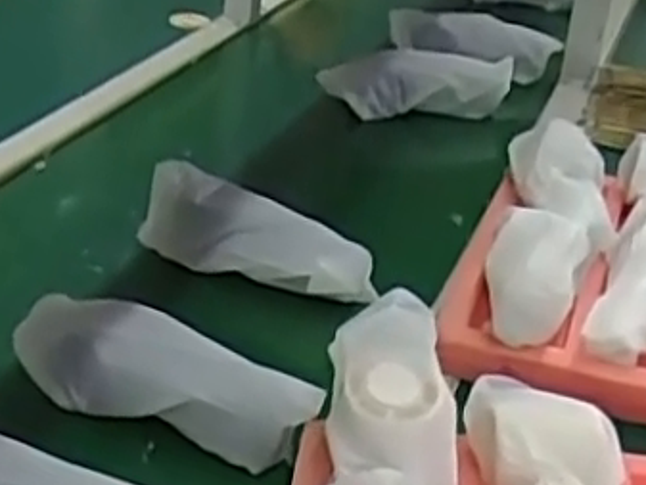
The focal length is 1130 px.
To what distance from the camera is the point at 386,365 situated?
61.1 cm

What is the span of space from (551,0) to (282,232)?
90.7 cm

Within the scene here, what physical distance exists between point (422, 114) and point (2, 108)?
472 mm

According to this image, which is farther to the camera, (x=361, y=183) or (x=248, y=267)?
(x=361, y=183)

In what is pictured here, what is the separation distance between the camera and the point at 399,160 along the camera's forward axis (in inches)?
46.63

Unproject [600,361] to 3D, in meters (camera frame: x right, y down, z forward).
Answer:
(0.176, 0.075, 0.732)

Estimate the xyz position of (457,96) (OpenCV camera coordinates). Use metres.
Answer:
(0.136, -0.148, 1.163)

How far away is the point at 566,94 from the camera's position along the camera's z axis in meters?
1.23

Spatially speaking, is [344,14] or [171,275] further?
[344,14]

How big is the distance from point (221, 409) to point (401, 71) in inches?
22.60

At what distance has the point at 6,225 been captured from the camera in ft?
2.88

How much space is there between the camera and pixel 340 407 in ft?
1.95

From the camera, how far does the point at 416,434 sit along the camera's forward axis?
585 millimetres

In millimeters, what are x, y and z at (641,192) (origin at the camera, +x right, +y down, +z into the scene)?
(250, -39, 909)

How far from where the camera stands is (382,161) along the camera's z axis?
3.889 feet

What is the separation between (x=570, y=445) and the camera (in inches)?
23.05

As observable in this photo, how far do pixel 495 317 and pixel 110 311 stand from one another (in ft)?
0.81

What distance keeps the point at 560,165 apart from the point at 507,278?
208 millimetres

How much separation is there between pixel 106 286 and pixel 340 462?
1.067ft

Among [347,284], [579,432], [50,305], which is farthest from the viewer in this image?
[347,284]

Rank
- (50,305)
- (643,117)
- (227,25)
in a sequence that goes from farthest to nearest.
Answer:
(227,25) → (643,117) → (50,305)

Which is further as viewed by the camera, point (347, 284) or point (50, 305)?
point (347, 284)

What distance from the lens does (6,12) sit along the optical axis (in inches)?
54.48
